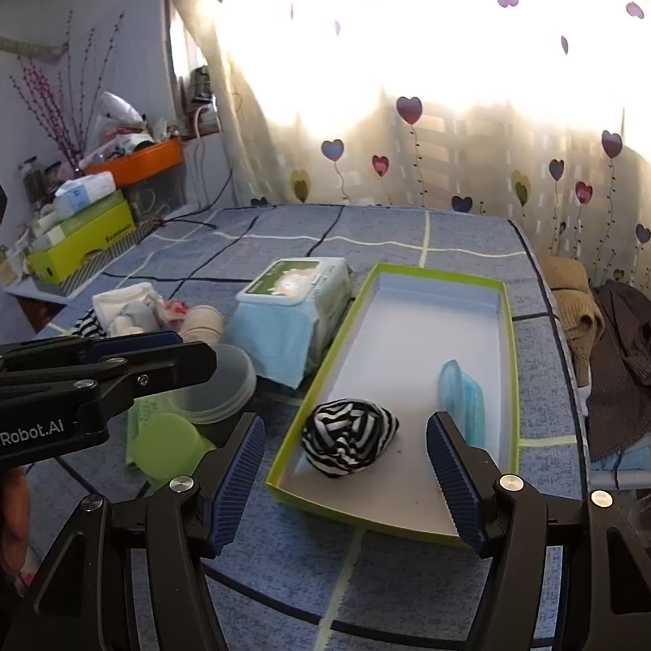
1. 40mm of clearance, enough for the rolled black-and-white striped sock?
Options: No | Yes
No
2. How long would a straight line from the rolled black-and-white striped sock at (350, 438) to the beige roll at (204, 321) be?
Options: 188mm | 304mm
188mm
3. What's the depth of the green-rimmed white box in this frame?
Options: 267mm | 135mm
267mm
4. what depth is the lid at
Options: 41mm | 67mm | 181mm | 110mm
181mm
